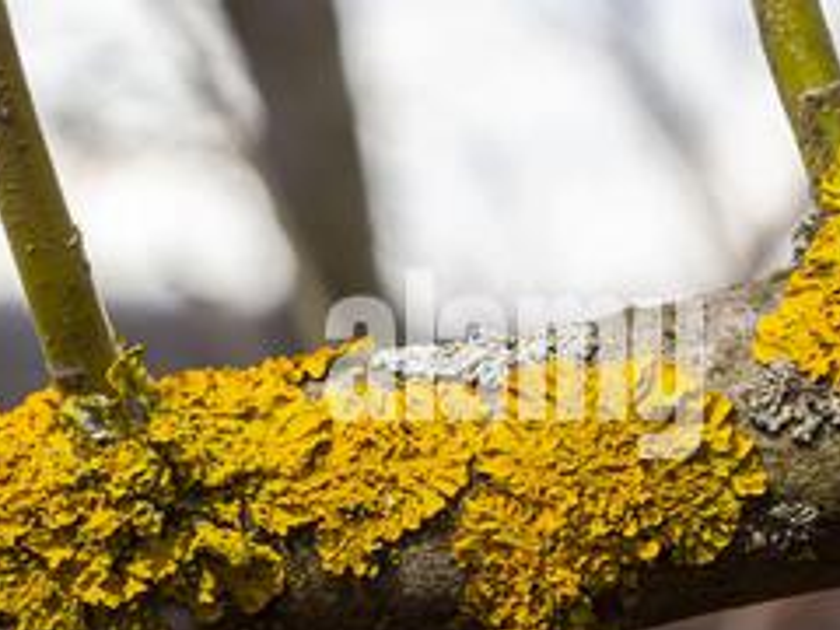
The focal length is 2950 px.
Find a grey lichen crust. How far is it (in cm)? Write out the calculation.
Pixel: (484, 355)
Opposite edges: (369, 372), (596, 341)
Size in the image = sqrt((596 - 369)^2 + (372 - 341)^2) = 229 px
Physical size ≈ 2.5 cm
Distance from the camera = focal length * physical size / size in the image = 2950 * 2.5 / 229 = 32.2 cm
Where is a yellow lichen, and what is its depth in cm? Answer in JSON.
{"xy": [292, 477], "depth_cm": 31.5}
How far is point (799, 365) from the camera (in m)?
0.314
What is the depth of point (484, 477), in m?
0.313
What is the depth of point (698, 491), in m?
0.309
